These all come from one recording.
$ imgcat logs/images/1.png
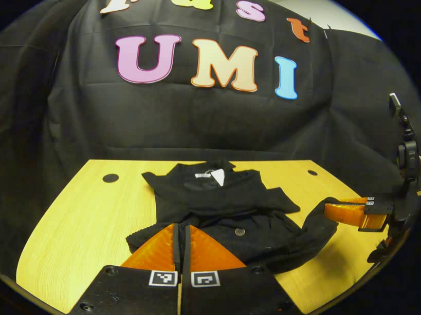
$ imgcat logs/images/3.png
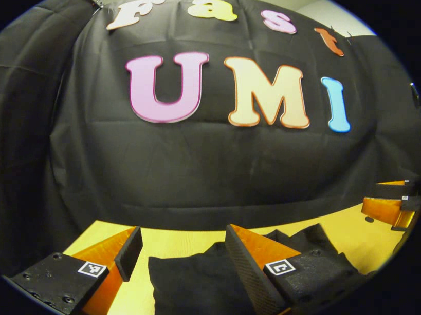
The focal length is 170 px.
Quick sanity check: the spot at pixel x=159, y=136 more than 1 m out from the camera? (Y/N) N
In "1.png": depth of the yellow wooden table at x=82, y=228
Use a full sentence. The depth of the yellow wooden table at x=82, y=228 is 0.219 m.
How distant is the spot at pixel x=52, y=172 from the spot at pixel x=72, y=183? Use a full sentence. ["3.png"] The 3D distance between the spot at pixel x=72, y=183 and the spot at pixel x=52, y=172 comes to 0.103 m.
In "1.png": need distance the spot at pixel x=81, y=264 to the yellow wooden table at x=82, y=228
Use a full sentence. Measured in 3D, the distance from the spot at pixel x=81, y=264 to the yellow wooden table at x=82, y=228 is 0.097 m.
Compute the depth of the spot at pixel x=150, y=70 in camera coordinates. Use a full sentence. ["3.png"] The range from the camera to the spot at pixel x=150, y=70 is 0.454 m.
